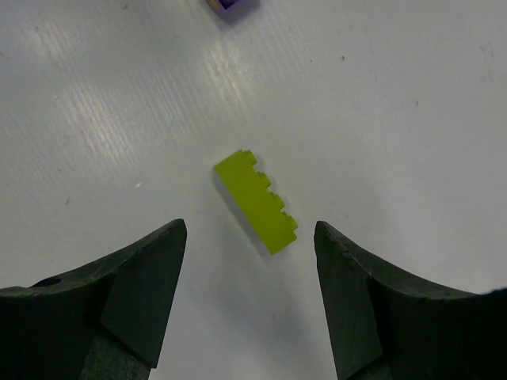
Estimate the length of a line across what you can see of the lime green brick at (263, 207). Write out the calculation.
Real size ≈ 6.3 cm
Endpoints: (230, 156), (288, 245)
Size in the image = √((288 − 230)² + (245 − 156)²) = 106 px
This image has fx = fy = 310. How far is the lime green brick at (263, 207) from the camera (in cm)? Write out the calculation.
Depth = focal length × real size ÷ size in the image = 310 × 6.3 ÷ 106 = 18.4 cm
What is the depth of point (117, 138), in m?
0.192
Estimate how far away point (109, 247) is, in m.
0.198
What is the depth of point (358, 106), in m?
0.214
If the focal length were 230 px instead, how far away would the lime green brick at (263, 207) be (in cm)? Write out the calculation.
Depth = focal length × real size ÷ size in the image = 230 × 6.3 ÷ 106 = 13.7 cm
